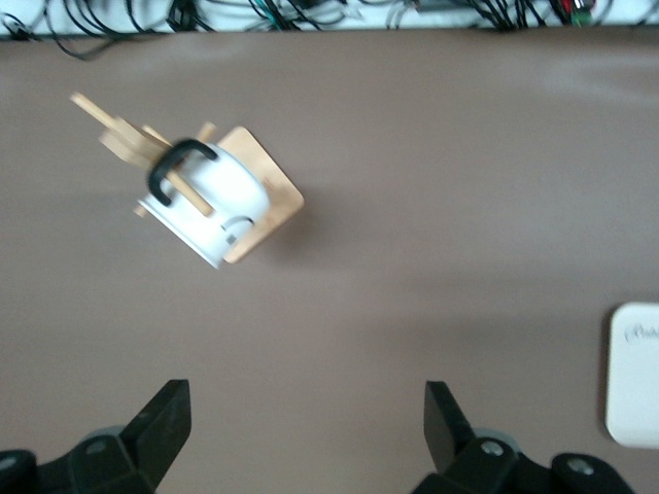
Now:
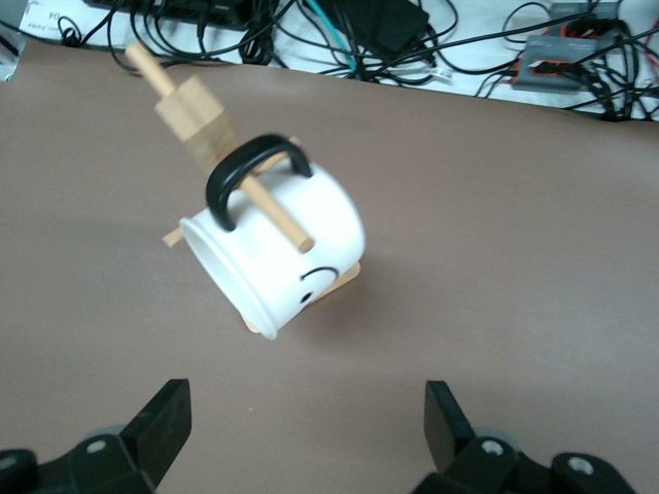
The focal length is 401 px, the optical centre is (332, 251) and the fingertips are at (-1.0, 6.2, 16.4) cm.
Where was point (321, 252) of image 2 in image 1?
[232, 208]
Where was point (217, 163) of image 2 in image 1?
[151, 162]
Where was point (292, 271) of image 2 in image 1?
[213, 226]
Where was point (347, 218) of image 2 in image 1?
[247, 183]
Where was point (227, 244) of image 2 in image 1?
[168, 215]
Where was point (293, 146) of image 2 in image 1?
[197, 145]
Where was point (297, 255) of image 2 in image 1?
[208, 219]
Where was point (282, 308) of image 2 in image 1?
[216, 251]
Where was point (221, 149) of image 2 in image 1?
[150, 154]
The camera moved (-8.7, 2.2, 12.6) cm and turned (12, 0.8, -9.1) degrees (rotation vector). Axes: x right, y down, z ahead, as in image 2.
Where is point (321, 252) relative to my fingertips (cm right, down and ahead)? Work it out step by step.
Match in image 1: (232, 208)
Lens distortion: small
With the camera's turn undone = (232, 208) rotated by (-12, -0.8, 9.1) degrees = (228, 276)
Parallax in x = 228 − 321 = -93 px
Pixels from centre = 228 − 332 = -104 px
Depth = (focal length × move right − pixels from centre × move ahead) ÷ parallax = (401 × (-8.7) − (-104) × 12.6) ÷ (-93) = (-3488.7 − (-1310.4)) ÷ (-93) = -2178.3 ÷ (-93) = 23.4 cm
Right of the camera = (x − centre x) × depth ÷ focal length = (321 − 332) × 23.4 ÷ 401 = -0.6 cm
Down from the camera = (y − centre y) × depth ÷ focal length = (252 − 251) × 23.4 ÷ 401 = 0.1 cm
From the fingertips = (right, down, depth) − fingertips = (-0.6, 0.1, 23.4) − (-1.0, 6.2, 16.4) = (0.4, -6.1, 7.0) cm
Would the fingertips close on that exact spot? no
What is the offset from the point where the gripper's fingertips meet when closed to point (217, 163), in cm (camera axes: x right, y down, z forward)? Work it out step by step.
Match in image 1: (151, 162)
Lens distortion: small
With the camera's turn undone = (151, 162) rotated by (-12, -0.8, 9.1) degrees = (159, 220)
Parallax in x = 159 − 217 = -58 px
Pixels from centre = 159 − 332 = -173 px
Depth = (focal length × move right − pixels from centre × move ahead) ÷ parallax = (401 × (-8.7) − (-173) × 12.6) ÷ (-58) = (-3488.7 − (-2179.8)) ÷ (-58) = -1308.9 ÷ (-58) = 22.6 cm
Right of the camera = (x − centre x) × depth ÷ focal length = (217 − 332) × 22.6 ÷ 401 = -6.5 cm
Down from the camera = (y − centre y) × depth ÷ focal length = (163 − 251) × 22.6 ÷ 401 = -5.0 cm
From the fingertips = (right, down, depth) − fingertips = (-6.5, -5.0, 22.6) − (-1.0, 6.2, 16.4) = (-5.5, -11.2, 6.2) cm
Would the fingertips close on that exact spot? no
